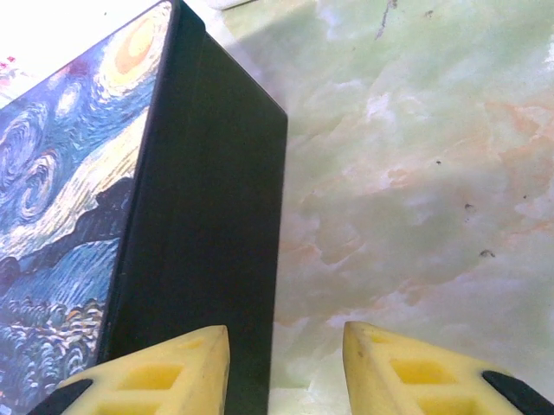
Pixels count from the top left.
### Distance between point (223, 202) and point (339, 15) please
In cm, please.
14.1 centimeters

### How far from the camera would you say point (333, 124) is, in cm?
17.7 centimeters

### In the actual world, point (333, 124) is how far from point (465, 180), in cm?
7.1 centimeters

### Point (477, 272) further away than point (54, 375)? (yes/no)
Yes

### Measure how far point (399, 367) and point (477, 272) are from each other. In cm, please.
7.0 centimeters

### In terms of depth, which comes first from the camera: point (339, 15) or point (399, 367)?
Point (399, 367)

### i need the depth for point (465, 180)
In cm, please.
13.3 centimeters

